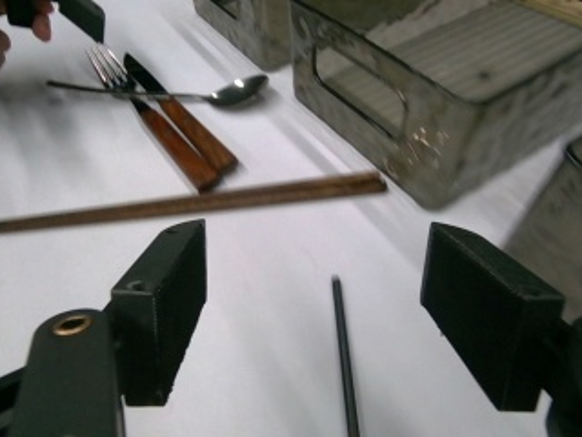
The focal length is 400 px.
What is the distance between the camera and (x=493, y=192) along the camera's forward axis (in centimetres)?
23.7

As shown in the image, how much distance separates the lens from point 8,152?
0.959 ft

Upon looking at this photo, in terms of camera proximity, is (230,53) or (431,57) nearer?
(431,57)

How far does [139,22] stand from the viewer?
40.3 cm

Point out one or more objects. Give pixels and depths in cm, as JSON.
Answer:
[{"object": "dark chopstick", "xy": [342, 359], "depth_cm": 18.3}]

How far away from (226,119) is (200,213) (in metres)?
0.090

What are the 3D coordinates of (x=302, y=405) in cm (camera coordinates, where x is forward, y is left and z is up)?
(17.3, -0.5, -8.2)

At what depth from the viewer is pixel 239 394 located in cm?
17.7

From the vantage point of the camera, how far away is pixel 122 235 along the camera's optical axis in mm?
236

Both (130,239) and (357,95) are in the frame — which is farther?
(357,95)

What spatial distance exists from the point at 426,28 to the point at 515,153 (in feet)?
0.555

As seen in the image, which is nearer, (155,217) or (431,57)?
(155,217)

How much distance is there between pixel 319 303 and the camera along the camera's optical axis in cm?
20.2

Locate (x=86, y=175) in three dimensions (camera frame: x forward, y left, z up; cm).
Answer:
(27.0, 14.3, 3.0)

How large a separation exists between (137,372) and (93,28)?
29.5 centimetres

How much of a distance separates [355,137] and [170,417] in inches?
7.52

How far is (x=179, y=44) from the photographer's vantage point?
0.369 meters

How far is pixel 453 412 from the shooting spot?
168mm
